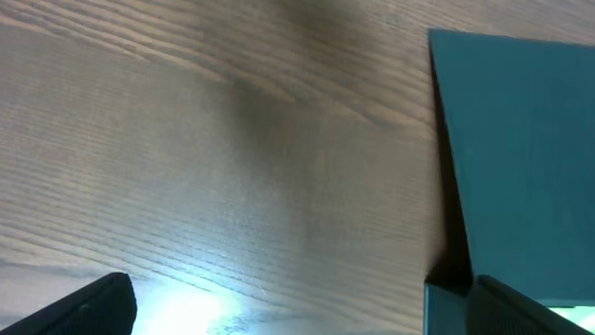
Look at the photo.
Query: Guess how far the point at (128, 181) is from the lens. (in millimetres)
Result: Around 309 mm.
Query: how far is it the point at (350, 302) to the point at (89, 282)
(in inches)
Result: Around 8.8 in.
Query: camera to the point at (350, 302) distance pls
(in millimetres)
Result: Around 326 mm.
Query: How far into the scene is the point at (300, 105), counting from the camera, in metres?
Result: Around 0.338 m.
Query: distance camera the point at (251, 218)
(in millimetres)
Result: Around 321 mm.
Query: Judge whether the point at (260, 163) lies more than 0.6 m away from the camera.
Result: No.
